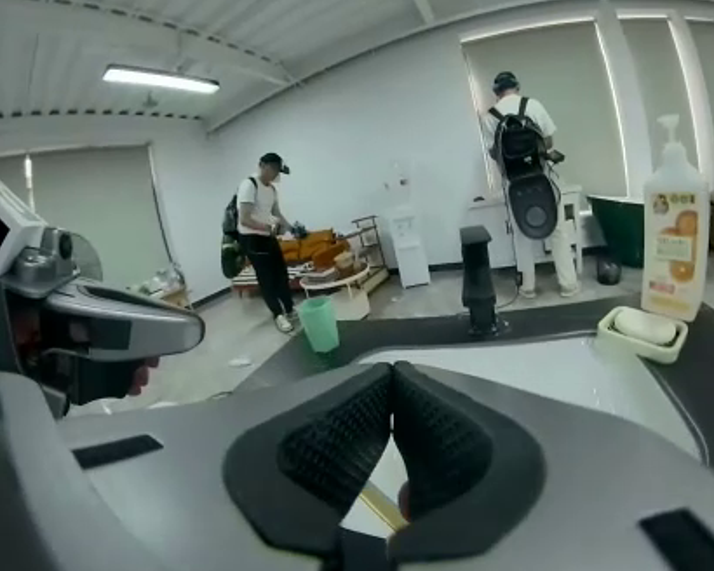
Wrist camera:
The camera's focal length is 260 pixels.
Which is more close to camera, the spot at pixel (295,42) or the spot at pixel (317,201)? spot at pixel (295,42)
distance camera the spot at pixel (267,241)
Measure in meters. 2.30
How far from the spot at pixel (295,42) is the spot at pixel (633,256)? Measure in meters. 4.07
